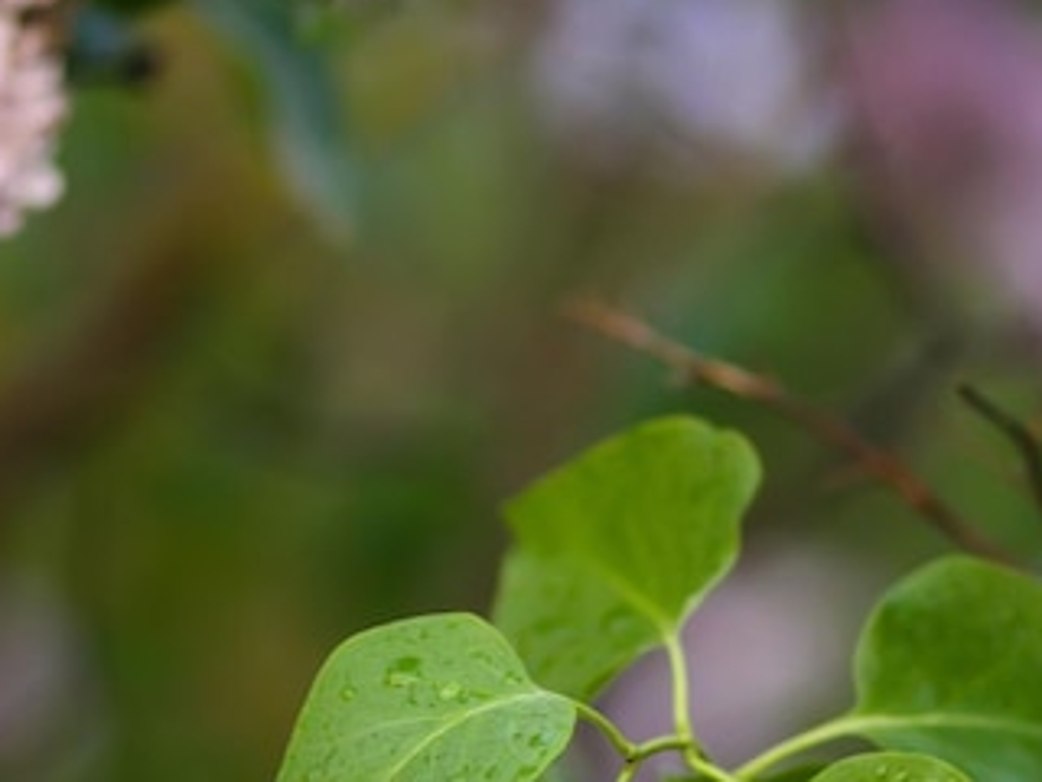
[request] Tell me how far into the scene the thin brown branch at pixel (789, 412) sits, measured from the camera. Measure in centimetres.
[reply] Depth: 93.6 cm.
